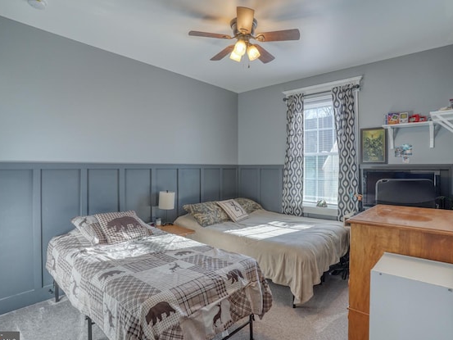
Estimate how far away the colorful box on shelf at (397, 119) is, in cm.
340.6
